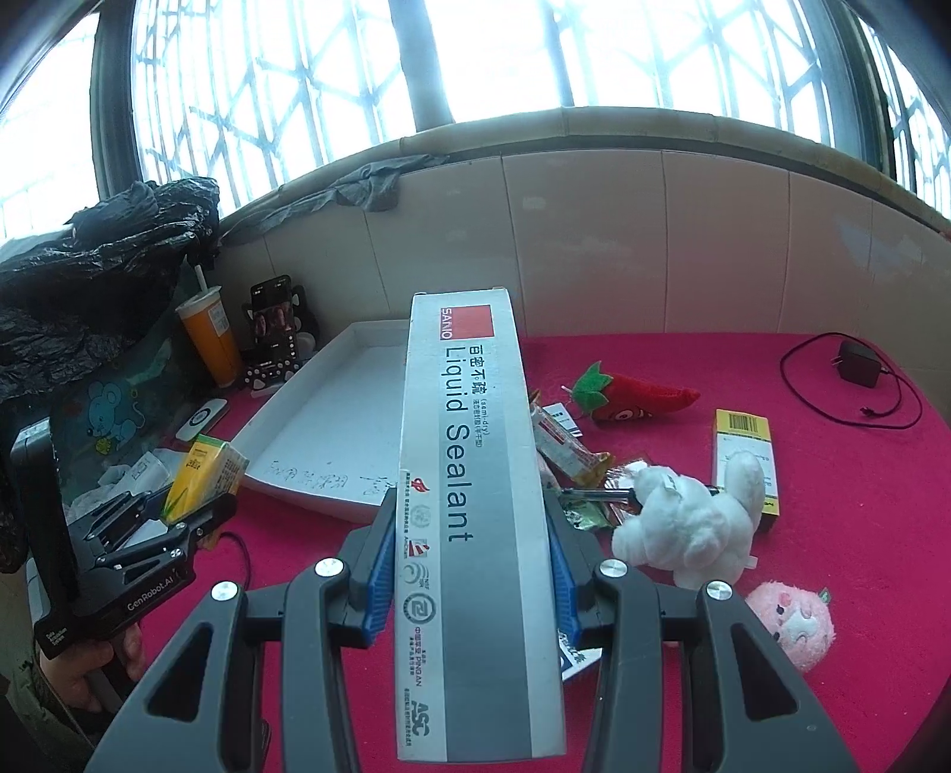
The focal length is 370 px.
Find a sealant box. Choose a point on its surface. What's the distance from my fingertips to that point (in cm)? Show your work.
Where the fingertips would meet: pixel (474, 504), depth ≈ 12.9 cm
Sealant box: pixel (476, 634), depth ≈ 7.5 cm
Forward = object depth - fingertip depth = 7.5 - 12.9 = -5.4 cm
Right of the fingertips ≈ 0.0 cm
Down from the fingertips ≈ 1.9 cm
Total distance = √(forward² + right² + down²) = √((-5.4)² + 0.0² + 1.9²) = 5.7 cm
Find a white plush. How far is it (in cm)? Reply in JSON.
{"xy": [695, 533], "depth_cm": 15.1}
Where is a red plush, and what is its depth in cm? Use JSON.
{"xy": [605, 395], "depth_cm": 31.0}
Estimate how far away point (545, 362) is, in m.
0.443
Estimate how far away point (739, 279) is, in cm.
37.8
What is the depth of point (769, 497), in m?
0.199
